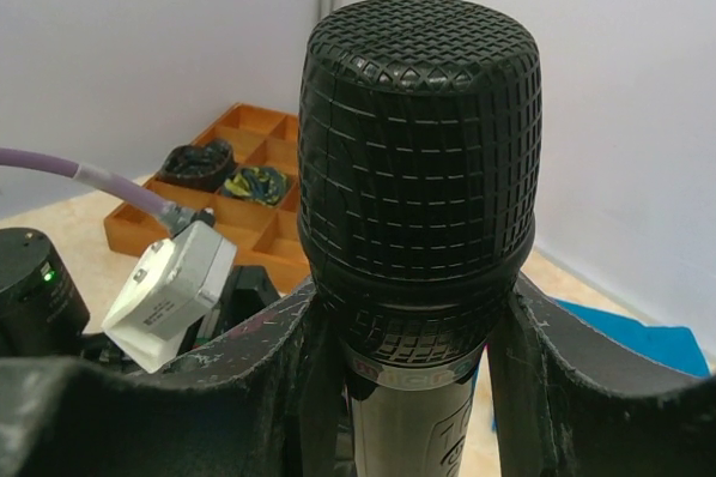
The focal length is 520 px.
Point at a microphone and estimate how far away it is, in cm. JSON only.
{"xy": [418, 146], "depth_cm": 7.6}
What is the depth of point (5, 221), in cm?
62.4
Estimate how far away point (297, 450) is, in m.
0.088
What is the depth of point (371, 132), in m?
0.076
